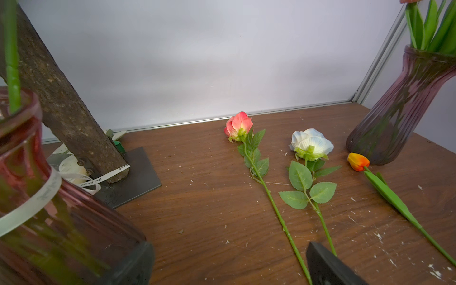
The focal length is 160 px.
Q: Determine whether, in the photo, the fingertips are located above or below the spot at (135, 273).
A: above
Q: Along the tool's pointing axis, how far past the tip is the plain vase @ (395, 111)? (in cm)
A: 26.5
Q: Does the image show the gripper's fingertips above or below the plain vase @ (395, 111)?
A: below
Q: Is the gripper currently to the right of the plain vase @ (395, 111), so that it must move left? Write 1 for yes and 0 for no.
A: 0
